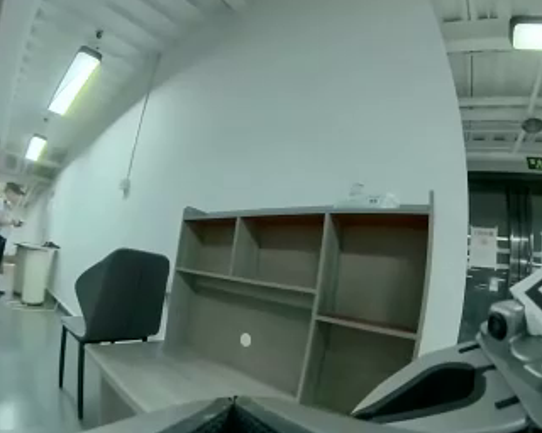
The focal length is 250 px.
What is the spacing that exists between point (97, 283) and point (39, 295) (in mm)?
2734

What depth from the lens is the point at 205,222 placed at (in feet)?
3.41

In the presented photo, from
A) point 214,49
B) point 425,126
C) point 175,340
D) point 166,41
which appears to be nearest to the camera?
point 425,126

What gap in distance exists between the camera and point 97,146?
246.2 centimetres

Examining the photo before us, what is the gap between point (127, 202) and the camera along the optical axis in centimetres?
168.8

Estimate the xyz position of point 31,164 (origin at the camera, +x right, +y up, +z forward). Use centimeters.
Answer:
(-389.4, 109.0, 322.6)

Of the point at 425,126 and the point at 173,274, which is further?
the point at 173,274

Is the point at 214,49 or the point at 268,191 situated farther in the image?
the point at 214,49

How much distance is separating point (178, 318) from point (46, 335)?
163.9cm

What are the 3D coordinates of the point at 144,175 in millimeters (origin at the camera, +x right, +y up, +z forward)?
(-837, 308, 1620)

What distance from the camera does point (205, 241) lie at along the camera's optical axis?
1093 millimetres

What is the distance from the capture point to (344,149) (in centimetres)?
86.1

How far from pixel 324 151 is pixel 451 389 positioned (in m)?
0.83

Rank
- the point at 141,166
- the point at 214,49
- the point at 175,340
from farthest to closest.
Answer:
the point at 141,166
the point at 214,49
the point at 175,340

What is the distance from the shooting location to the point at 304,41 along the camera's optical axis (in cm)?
109.6

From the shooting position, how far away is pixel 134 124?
1954 millimetres

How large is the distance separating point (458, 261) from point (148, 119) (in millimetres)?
2037

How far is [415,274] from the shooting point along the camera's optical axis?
64.9cm

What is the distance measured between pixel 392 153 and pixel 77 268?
2766 millimetres

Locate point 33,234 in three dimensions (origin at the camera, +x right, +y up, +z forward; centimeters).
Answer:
(-381.7, -10.2, 310.4)

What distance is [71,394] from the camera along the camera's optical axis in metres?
0.86

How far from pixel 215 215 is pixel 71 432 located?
3.626ft
